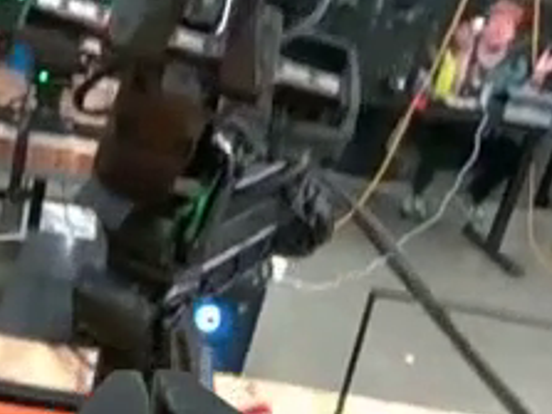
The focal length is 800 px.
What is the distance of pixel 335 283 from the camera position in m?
3.854

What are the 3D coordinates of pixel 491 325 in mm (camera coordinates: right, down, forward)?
(913, 531, 3826)

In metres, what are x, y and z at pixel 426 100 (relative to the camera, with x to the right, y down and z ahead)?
(0.713, -0.518, 4.380)

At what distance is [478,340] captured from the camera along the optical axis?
3625 mm

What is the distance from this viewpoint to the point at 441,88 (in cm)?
438.8

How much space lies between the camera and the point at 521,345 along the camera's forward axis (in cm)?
367.5

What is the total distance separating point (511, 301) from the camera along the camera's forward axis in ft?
13.514

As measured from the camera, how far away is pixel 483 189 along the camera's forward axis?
461.6cm

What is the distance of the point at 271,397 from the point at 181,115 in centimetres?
37.8

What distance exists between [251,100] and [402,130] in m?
3.961

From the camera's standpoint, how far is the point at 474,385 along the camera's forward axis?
3171 millimetres

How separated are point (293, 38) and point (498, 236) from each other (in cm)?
419.9

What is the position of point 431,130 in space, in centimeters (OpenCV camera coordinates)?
(76.1, -38.2, 451.0)

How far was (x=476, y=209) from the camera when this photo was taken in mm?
4650

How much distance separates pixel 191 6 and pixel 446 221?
4502 millimetres

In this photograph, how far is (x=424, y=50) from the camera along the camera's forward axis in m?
4.371
